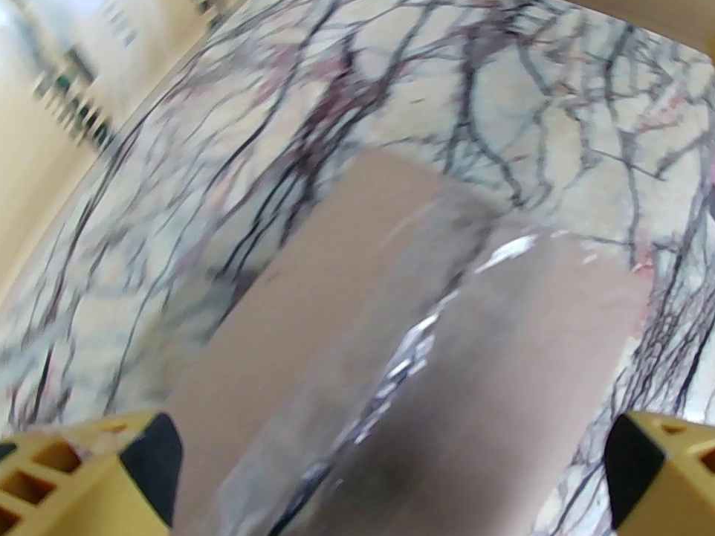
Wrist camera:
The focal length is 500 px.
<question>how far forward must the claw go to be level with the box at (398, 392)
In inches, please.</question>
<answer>Roughly 1.8 inches.</answer>
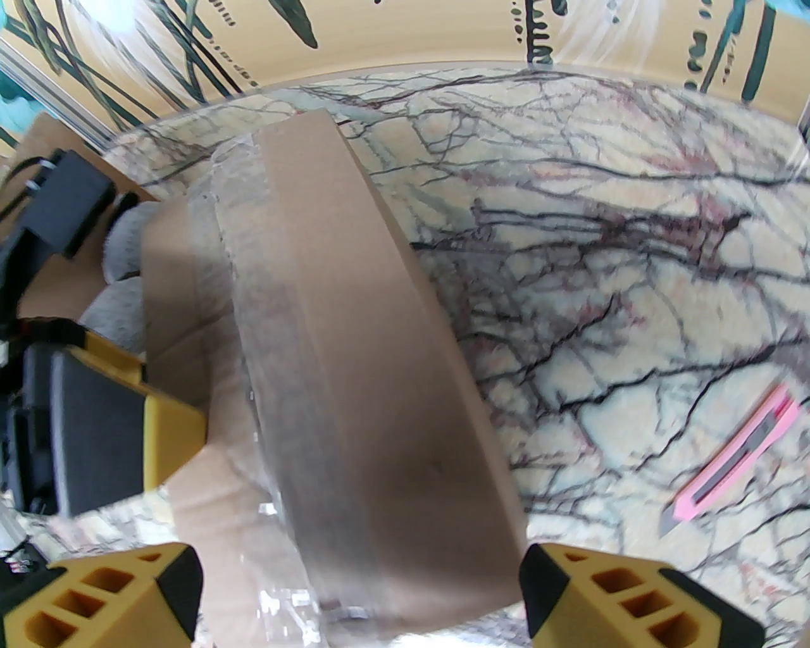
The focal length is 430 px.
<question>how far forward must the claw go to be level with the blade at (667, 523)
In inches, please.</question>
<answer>Roughly 2.6 inches.</answer>
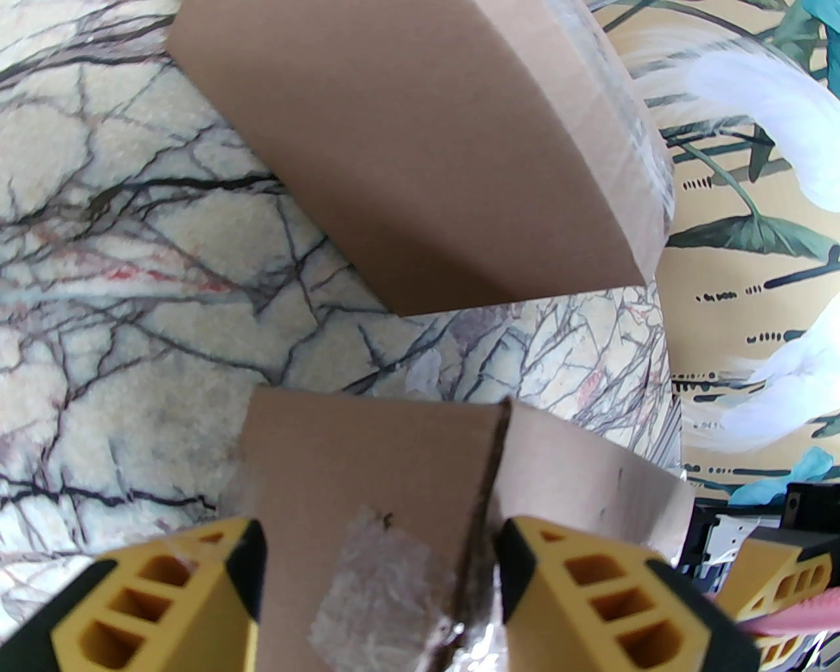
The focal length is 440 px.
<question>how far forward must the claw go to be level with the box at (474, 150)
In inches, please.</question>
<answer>Roughly 4.0 inches.</answer>
